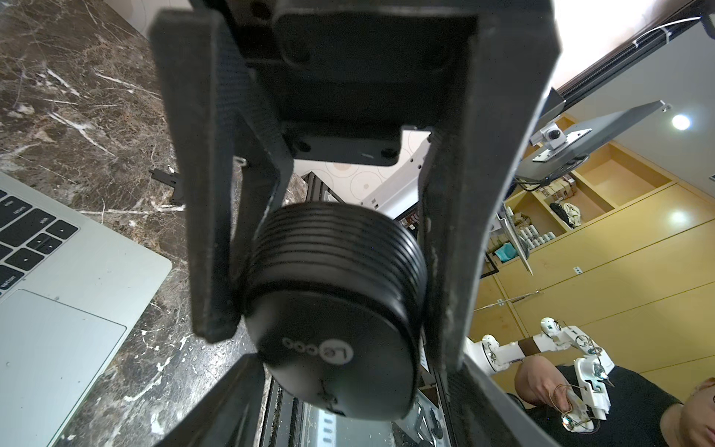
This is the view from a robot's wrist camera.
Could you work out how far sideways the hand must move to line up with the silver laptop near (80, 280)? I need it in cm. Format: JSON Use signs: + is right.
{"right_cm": -27.0}
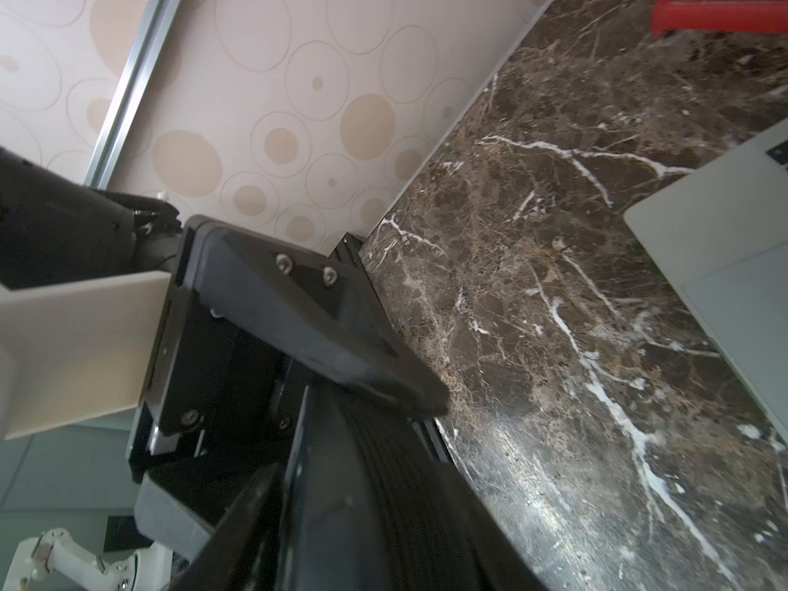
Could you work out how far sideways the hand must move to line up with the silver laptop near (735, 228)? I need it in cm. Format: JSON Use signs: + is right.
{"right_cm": 29.0}
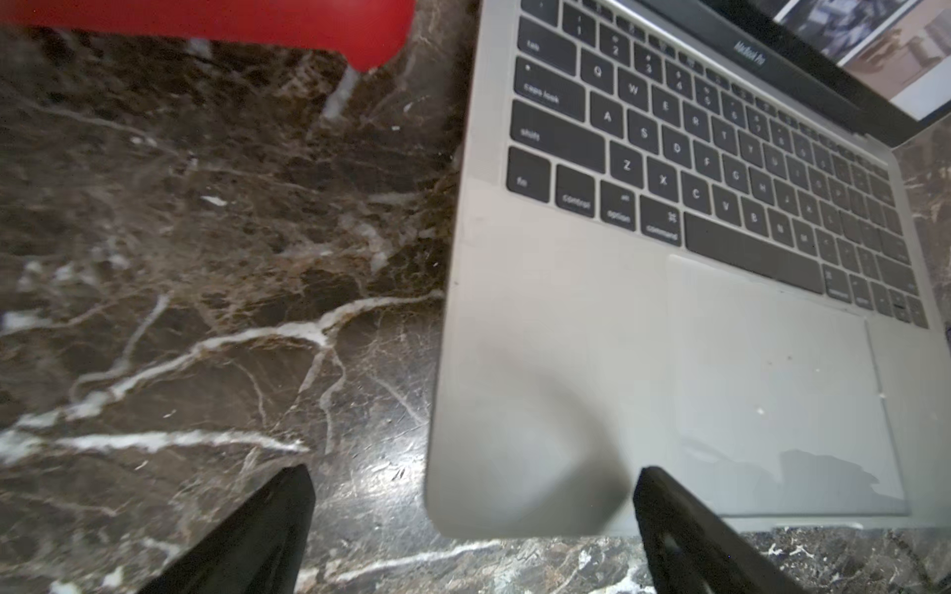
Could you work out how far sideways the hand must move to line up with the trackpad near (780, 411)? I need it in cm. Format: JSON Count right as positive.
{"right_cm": 12.7}
